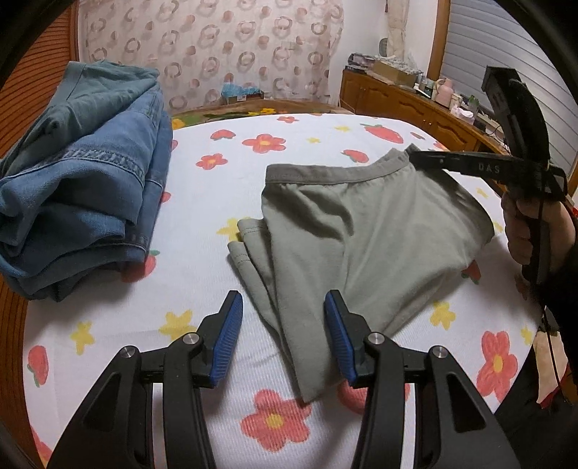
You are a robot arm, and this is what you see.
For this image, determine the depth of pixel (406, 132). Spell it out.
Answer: thirty-five centimetres
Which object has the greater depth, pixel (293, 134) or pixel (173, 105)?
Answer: pixel (173, 105)
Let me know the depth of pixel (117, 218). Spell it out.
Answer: ten centimetres
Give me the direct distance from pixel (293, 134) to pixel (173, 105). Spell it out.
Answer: one hundred seventy-six centimetres
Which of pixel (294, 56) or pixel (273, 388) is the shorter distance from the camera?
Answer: pixel (273, 388)
